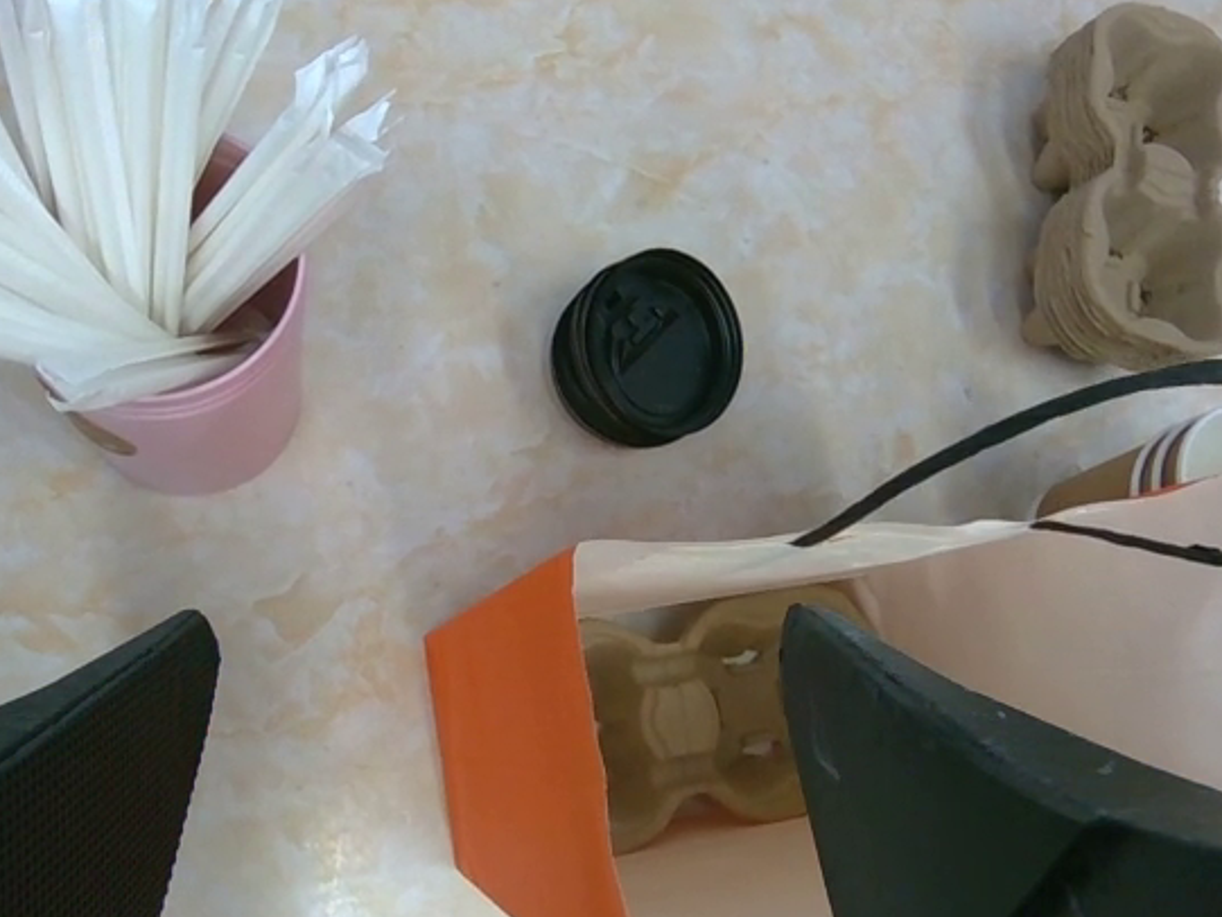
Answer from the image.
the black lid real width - 10.0 centimeters.
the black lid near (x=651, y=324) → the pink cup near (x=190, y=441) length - 23.5 centimeters.
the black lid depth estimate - 49.0 centimeters.
